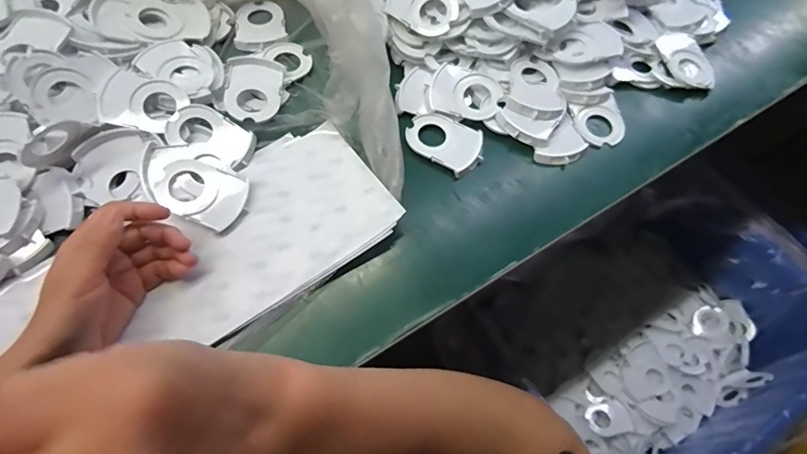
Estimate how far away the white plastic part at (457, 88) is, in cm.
45.9
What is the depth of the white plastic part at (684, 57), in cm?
50.6
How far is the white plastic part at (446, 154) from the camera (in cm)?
44.4
